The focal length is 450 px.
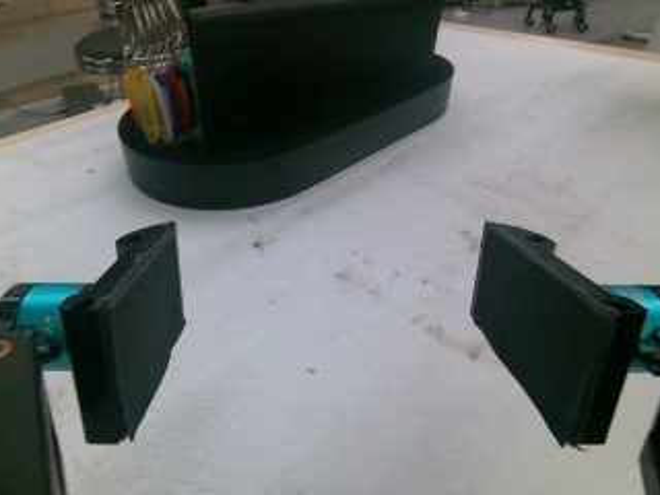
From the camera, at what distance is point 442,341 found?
0.194 m

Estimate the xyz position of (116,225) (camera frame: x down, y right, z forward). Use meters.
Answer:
(-0.013, -0.127, 0.255)

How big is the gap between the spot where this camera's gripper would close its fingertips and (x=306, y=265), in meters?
0.117

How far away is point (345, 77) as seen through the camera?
340mm

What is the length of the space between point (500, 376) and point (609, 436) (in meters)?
0.038

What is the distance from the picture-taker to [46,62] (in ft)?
5.117

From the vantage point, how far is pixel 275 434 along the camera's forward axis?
0.519 ft

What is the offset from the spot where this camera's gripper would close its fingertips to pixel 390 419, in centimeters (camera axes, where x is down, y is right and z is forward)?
(5.5, 2.3, 5.1)

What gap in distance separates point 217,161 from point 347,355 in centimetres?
19.0

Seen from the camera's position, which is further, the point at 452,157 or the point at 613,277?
the point at 452,157

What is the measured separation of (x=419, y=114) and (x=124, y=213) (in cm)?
22.7

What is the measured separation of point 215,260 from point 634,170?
0.913ft

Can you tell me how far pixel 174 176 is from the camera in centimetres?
25.6

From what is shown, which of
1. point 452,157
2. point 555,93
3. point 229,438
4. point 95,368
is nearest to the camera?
point 95,368

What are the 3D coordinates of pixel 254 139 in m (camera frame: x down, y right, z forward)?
(-0.081, -0.057, 0.331)

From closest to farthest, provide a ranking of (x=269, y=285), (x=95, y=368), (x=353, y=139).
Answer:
(x=95, y=368), (x=269, y=285), (x=353, y=139)

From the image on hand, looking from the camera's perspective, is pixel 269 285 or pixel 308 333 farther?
pixel 269 285

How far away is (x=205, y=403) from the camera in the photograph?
0.547ft

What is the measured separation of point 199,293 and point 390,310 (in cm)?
9.1

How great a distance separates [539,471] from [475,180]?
189mm

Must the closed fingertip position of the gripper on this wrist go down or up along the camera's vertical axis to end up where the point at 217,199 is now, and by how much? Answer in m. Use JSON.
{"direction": "up", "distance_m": 0.036}

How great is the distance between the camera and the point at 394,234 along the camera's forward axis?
9.95 inches

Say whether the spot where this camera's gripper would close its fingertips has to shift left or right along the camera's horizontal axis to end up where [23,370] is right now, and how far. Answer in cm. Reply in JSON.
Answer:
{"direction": "left", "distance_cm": 4.1}

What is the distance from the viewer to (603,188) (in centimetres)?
29.3

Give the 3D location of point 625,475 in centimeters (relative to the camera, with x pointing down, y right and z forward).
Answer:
(7.4, 9.5, 15.3)

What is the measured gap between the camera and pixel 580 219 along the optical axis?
0.266m

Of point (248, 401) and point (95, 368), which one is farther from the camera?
point (248, 401)
